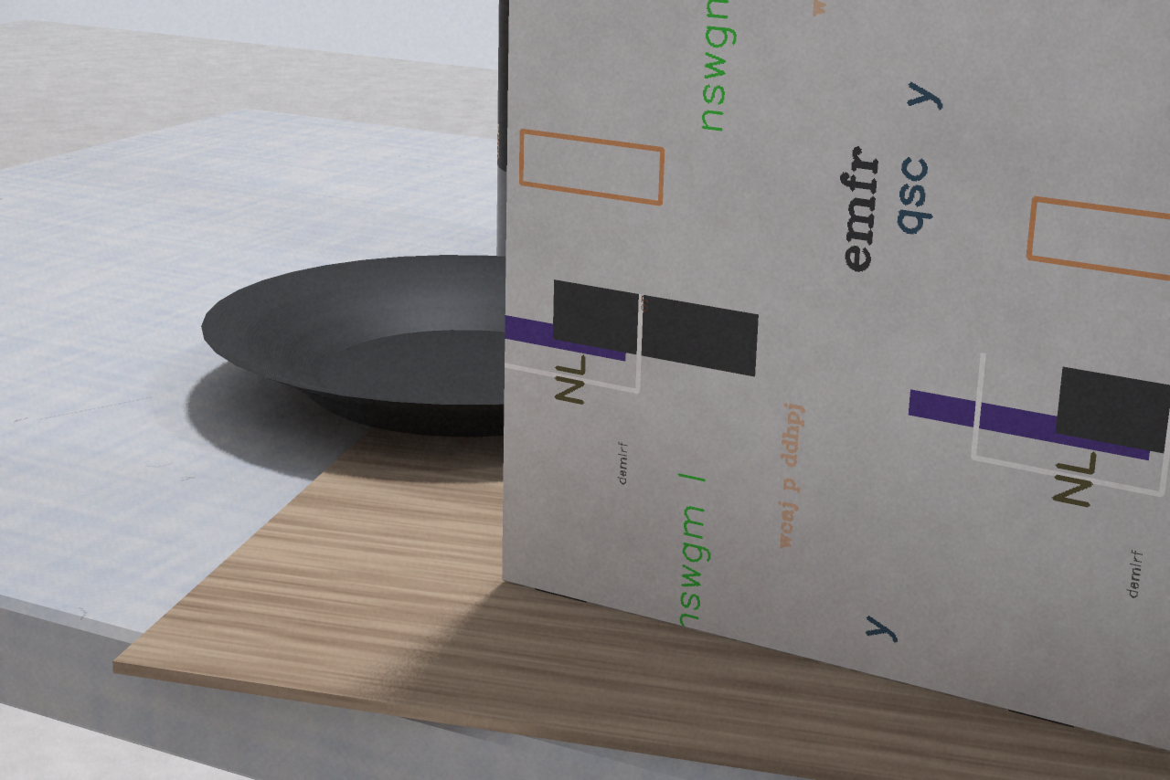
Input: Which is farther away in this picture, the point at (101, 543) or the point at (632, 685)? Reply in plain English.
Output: Between the point at (101, 543) and the point at (632, 685), the one lying at greater depth is the point at (101, 543).
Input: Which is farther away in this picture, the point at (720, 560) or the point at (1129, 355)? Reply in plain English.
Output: Between the point at (720, 560) and the point at (1129, 355), the one lying at greater depth is the point at (720, 560).
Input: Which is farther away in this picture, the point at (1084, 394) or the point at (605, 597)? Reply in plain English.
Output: Between the point at (1084, 394) and the point at (605, 597), the one lying at greater depth is the point at (605, 597).
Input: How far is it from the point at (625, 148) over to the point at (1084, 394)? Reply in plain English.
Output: The vector from the point at (625, 148) to the point at (1084, 394) has a length of 102 millimeters.
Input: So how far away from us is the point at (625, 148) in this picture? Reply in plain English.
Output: The point at (625, 148) lies at roughly 385 millimeters from the camera.
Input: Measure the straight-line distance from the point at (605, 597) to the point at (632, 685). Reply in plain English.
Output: The direct distance between the point at (605, 597) and the point at (632, 685) works out to 36 millimeters.
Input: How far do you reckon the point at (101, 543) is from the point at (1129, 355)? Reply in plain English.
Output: The point at (101, 543) and the point at (1129, 355) sit about 240 millimeters from each other.
